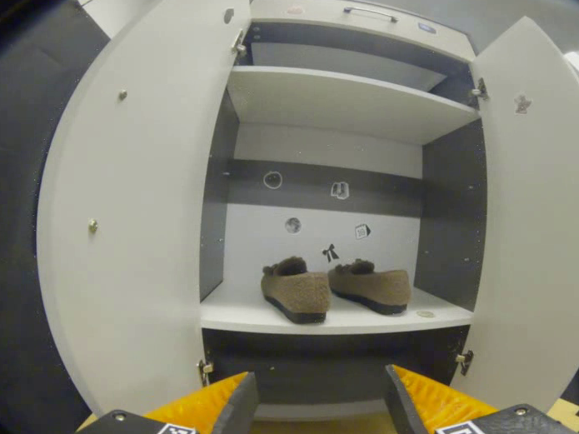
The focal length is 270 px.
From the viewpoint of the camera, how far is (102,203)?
146 mm

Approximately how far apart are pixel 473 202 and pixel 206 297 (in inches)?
22.62

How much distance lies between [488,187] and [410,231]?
0.278m

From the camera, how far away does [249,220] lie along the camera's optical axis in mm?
639

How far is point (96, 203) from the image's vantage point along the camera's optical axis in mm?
139

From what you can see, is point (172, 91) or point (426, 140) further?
point (426, 140)

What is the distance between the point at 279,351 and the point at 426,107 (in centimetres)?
72.8

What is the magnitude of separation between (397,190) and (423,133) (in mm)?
182

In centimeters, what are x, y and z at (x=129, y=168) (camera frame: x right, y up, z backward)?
(-12.3, 4.5, -17.6)

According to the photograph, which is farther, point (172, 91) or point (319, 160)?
point (319, 160)

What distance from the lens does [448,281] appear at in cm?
49.8

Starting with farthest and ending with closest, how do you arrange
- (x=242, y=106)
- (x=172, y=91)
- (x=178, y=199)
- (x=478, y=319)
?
1. (x=242, y=106)
2. (x=478, y=319)
3. (x=178, y=199)
4. (x=172, y=91)

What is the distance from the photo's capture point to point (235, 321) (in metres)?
0.377

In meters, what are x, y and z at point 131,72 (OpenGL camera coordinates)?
(-0.118, 0.122, -0.141)

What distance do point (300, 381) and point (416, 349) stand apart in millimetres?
313

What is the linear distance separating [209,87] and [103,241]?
274 mm

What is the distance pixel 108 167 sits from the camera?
0.487 ft

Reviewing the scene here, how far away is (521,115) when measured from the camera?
0.930 ft

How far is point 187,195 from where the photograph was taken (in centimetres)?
30.8

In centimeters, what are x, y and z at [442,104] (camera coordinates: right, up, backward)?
(29.1, 26.2, -41.8)

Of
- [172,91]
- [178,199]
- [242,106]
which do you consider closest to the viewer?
[172,91]

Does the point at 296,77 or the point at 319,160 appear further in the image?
the point at 319,160

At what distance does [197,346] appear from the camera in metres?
0.341
